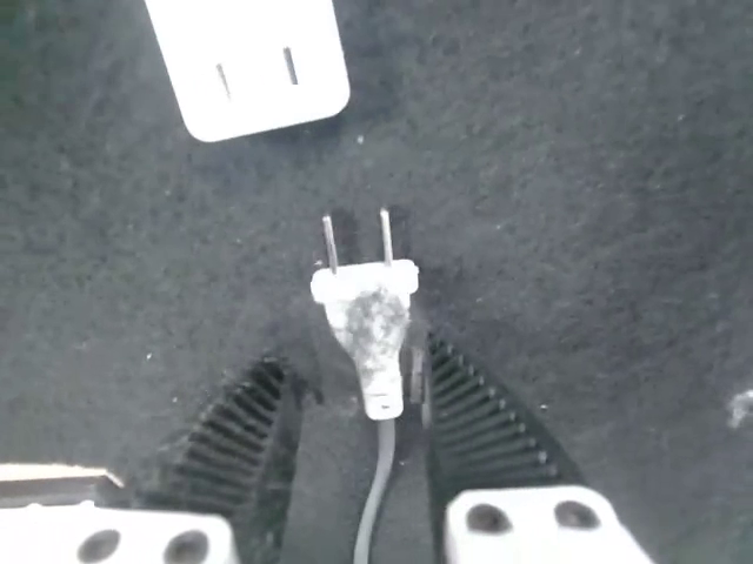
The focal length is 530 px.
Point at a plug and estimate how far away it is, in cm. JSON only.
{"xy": [366, 319], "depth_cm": 12.3}
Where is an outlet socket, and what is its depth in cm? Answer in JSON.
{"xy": [253, 65], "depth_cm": 9.3}
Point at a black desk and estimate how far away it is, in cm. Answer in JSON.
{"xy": [587, 176], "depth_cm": 12.0}
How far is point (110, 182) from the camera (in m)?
0.12
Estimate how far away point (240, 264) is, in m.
0.13
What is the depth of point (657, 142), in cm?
11.8
